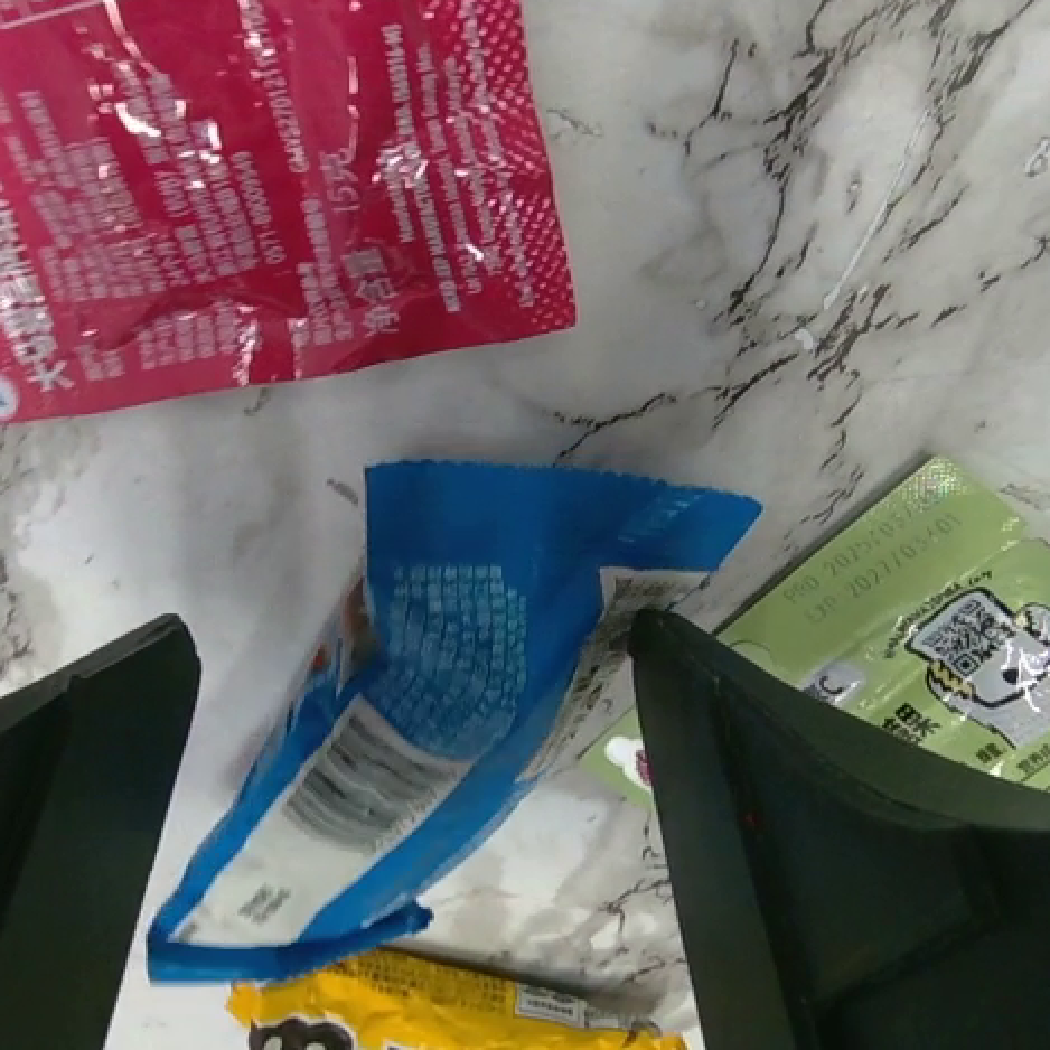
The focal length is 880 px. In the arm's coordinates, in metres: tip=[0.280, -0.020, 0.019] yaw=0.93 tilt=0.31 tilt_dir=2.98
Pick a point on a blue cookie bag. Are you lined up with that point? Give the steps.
Blue cookie bag: pixel (444, 692)
Going straight down, the gripper lands at: (413, 633)
Error right in the image ≈ 0.008 m
Error up in the image ≈ 0.007 m, after correcting for the viewing angle (in raw pixels, the point is below the landing spot)
Image right, in the arm's axes = (cos(yaw), sin(yaw)) = (cos(0.93), sin(0.93)) = (0.598, 0.802)
Image up, in the arm's axes = (-sin(yaw), cos(yaw)) = (-0.802, 0.598)
Move = error right × image right + error up × image up = 0.008 × (0.598, 0.802) + 0.007 × (-0.802, 0.598) = (-0.001, 0.011) m
Goal = tip + move = (0.280, -0.020) + (-0.001, 0.011) = (0.279, -0.009) m
Distance to move = √((-0.001)² + 0.011²) = 0.011 m
Lined up (within 0.02 m)? 0.011 < 0.02, so yes
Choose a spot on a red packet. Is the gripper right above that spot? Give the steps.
Red packet: pixel (52, 193)
Going straight down, the gripper lands at: (413, 633)
Error right in the image ≈ -0.042 m
Error up in the image ≈ 0.073 m
Image right, in the arm's axes = (cos(yaw), sin(yaw)) = (cos(0.93), sin(0.93)) = (0.598, 0.802)
Image up, in the arm's axes = (-sin(yaw), cos(yaw)) = (-0.802, 0.598)
Move = error right × image right + error up × image up = -0.042 × (0.598, 0.802) + 0.073 × (-0.802, 0.598) = (-0.084, 0.010) m
Goal = tip + move = (0.280, -0.020) + (-0.084, 0.010) = (0.196, -0.010) m
Distance to move = √((-0.084)² + 0.010²) = 0.085 m
Lined up (within 0.02 m)? 0.085 ≥ 0.02, so no
